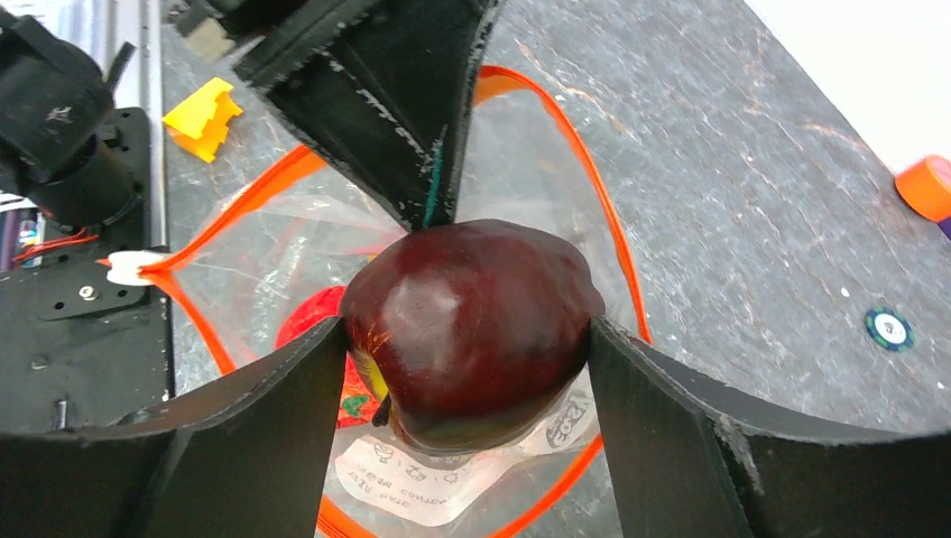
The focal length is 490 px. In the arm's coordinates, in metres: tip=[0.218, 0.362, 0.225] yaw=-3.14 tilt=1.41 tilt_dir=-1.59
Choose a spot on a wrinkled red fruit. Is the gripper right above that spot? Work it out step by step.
Wrinkled red fruit: at (470, 305)
Going straight down, the gripper lands at: (467, 325)
Gap right in the image ≈ -0.003 m
Gap up in the image ≈ -0.006 m (measured parallel to the ground, though from here the point appears above the landing spot)
Image right, in the arm's axes = (cos(yaw), sin(yaw)) = (cos(-3.14), sin(-3.14)) = (-1.000, -0.002)
Image up, in the arm's axes = (-sin(yaw), cos(yaw)) = (0.002, -1.000)
Move = gap right · image right + gap up · image up = -0.003 · (-1.000, -0.002) + (-0.006) · (0.002, -1.000) = (0.003, 0.006) m
Target = tip + move = (0.218, 0.362) + (0.003, 0.006) = (0.221, 0.368) m
Distance to move = √(0.003² + 0.006²) = 0.007 m
Lined up (within 0.02 m)? 0.007 < 0.02, so yes
